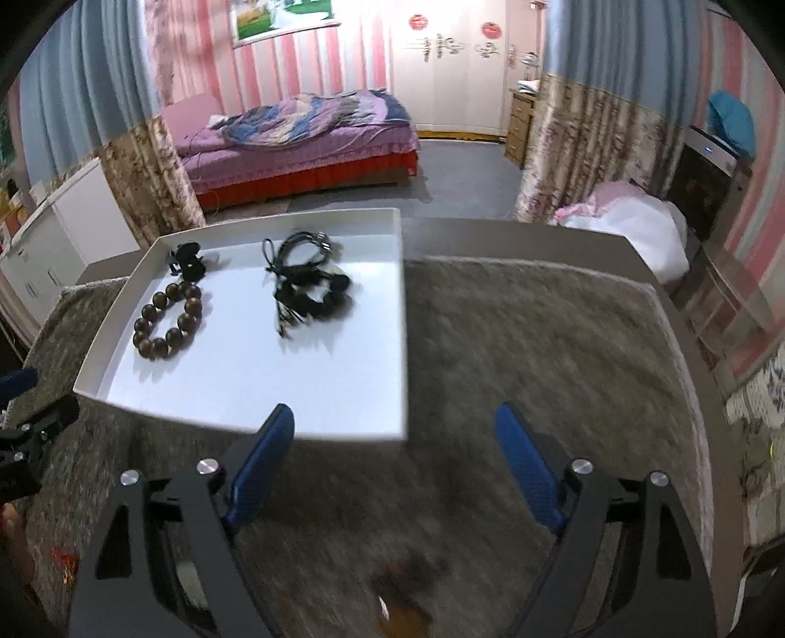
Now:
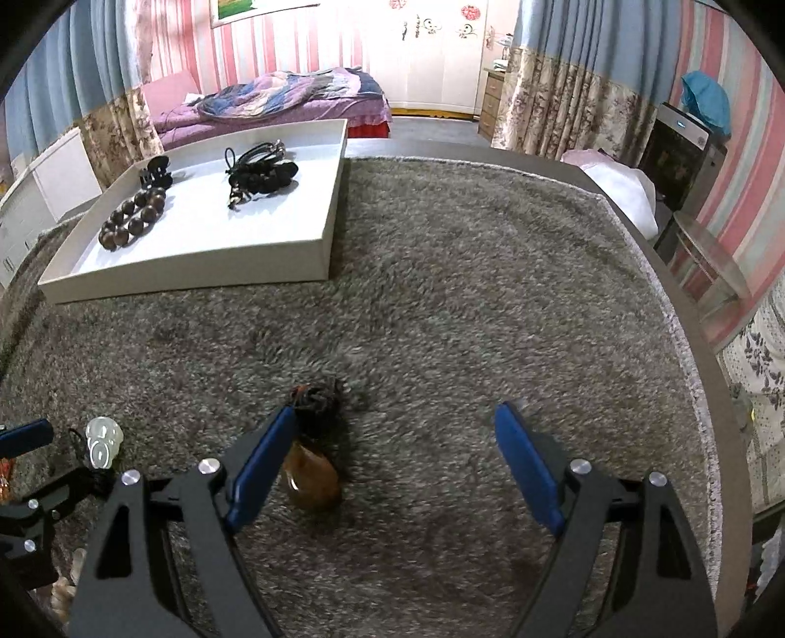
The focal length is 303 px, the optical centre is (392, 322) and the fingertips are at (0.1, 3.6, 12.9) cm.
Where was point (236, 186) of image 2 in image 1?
[285, 307]
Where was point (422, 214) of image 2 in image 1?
[489, 356]
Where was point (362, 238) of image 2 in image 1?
[432, 394]
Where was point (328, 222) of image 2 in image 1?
[404, 396]
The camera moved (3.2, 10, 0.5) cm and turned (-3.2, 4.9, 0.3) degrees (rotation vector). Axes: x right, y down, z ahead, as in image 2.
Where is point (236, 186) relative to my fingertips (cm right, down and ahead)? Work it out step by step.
In image 1: (285, 307)
Lens distortion: too large to triangulate
Depth ≈ 23.7 cm
Right of the camera ≈ -14.7 cm
Down from the camera ≈ -12.9 cm
Offset = (right, down, depth) − fingertips = (-14.7, -12.9, 23.7) − (0.1, 3.6, 12.9) = (-14.8, -16.5, 10.8) cm
Between the fingers? no
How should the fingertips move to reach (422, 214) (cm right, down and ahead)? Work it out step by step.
In image 1: (489, 356)
Lens distortion: small
Without the rotation = (489, 356) rotated by (3.2, -4.9, -0.3) degrees = (461, 338)
Shift in y = 338 − 214 = 124 px
Pixels from centre = 338 − 322 = 16 px
Depth = (focal length × move down − pixels from centre × move ahead) / shift = (303 × 10 − 16 × 0.5) / 124 = (3030 − 8) / 124 = 3022 / 124 = 24.4 cm
Right of the camera ≈ 2.5 cm
Down from the camera ≈ -9.1 cm
Offset = (right, down, depth) − fingertips = (2.5, -9.1, 24.4) − (0.1, 3.6, 12.9) = (2.4, -12.7, 11.5) cm
Between the fingers? no
